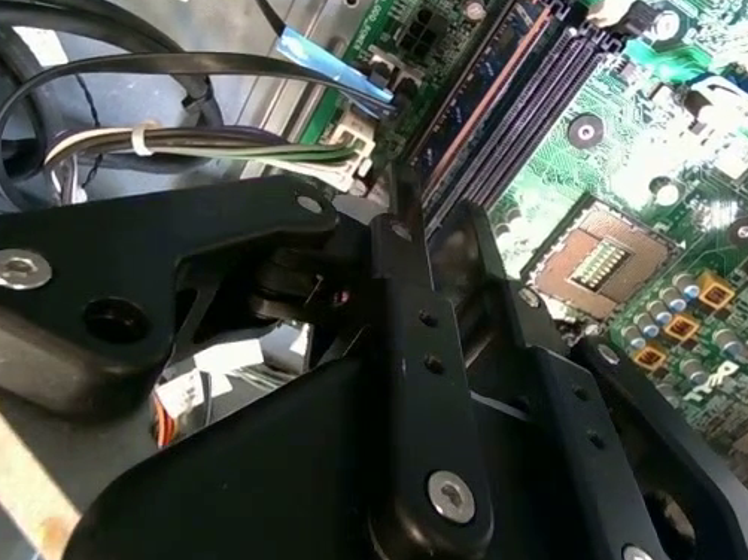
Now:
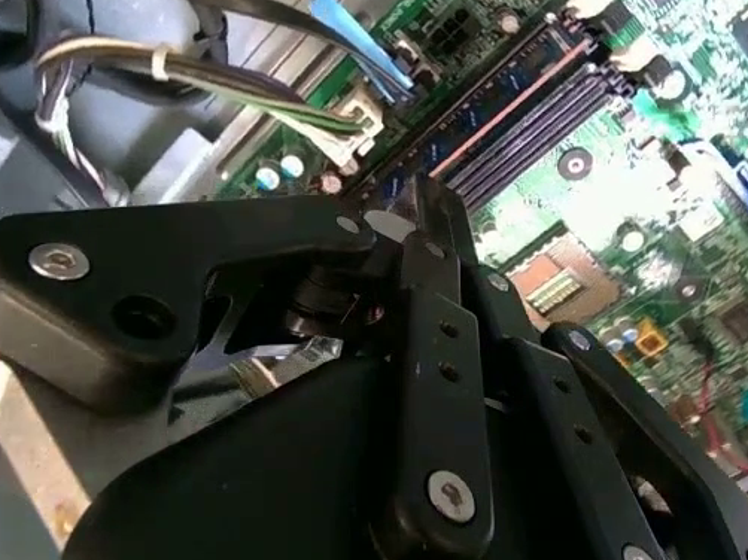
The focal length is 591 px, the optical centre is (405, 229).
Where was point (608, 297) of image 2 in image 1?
[658, 257]
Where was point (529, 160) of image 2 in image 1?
[535, 138]
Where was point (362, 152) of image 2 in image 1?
[363, 173]
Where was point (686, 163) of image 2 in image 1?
[703, 101]
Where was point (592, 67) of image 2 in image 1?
[573, 31]
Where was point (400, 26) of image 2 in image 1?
[371, 41]
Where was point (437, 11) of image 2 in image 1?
[403, 17]
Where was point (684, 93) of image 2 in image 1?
[681, 30]
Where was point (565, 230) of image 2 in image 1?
[593, 199]
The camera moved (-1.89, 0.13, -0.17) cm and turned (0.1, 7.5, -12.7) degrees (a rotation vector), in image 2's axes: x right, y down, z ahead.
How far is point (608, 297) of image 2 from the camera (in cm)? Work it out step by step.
In image 1: (658, 257)
Lens distortion: small
With the camera's turn undone = (658, 257) rotated by (-0.1, -7.5, 12.7) degrees = (560, 301)
Shift in x = 560 − 608 = -48 px
Pixels from centre = 560 − 405 = 155 px
Depth = (focal length × move right − pixels from centre × move ahead) ÷ shift = (591 × (-1.89) − 155 × (-0.17)) ÷ (-48) = (-1116.99 − (-26.35)) ÷ (-48) = -1090.64 ÷ (-48) = 22.7 cm
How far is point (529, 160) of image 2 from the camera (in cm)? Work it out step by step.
In image 1: (535, 138)
Lens distortion: small
With the camera's turn undone = (535, 138) rotated by (-0.1, -7.5, 12.7) degrees = (473, 163)
Shift in x = 473 − 529 = -56 px
Pixels from centre = 473 − 405 = 68 px
Depth = (focal length × move right − pixels from centre × move ahead) ÷ shift = (591 × (-1.89) − 68 × (-0.17)) ÷ (-56) = (-1116.99 − (-11.56)) ÷ (-56) = -1105.43 ÷ (-56) = 19.7 cm
